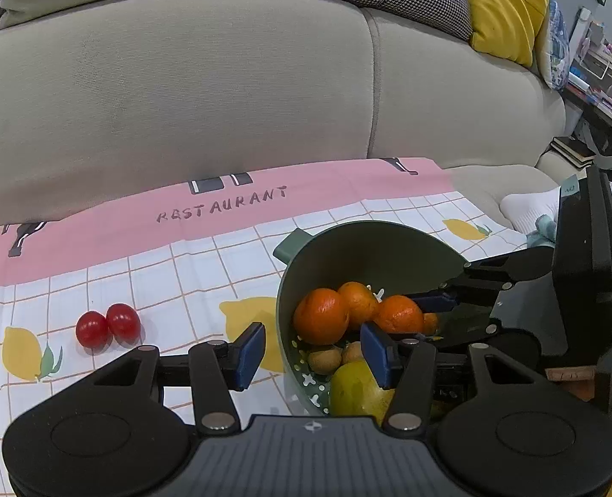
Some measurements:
(1) Depth estimate for the spot at pixel (233, 107), please. [cm]
Solution: Roughly 39.8 cm
(2) From where this photo was taken, how far away is the spot at pixel (245, 83), in cm?
Solution: Roughly 39.0 cm
(3) Checking: how far is the spot at pixel (498, 360) from the spot at pixel (450, 31), in cm?
Solution: Roughly 72.0 cm
(4) How far from the spot at pixel (245, 83) is the spot at pixel (283, 292), in cm?
Solution: Roughly 32.2 cm
(5) Determine the distance from the spot at pixel (233, 107) to the spot at pixel (178, 272). [cm]
Solution: Roughly 24.0 cm
(6) How far into the scene is the spot at pixel (283, 292), counting from the camera, in cm?
Solution: Roughly 20.5 cm
(7) Tell me which of the spot at pixel (498, 360) and the spot at pixel (323, 112) is more distant from the lens.
Solution: The spot at pixel (323, 112)
(8) Let me know how far beyond the spot at pixel (178, 272) the spot at pixel (450, 31) sits along the viewing direction. [cm]
Solution: Roughly 22.4 cm
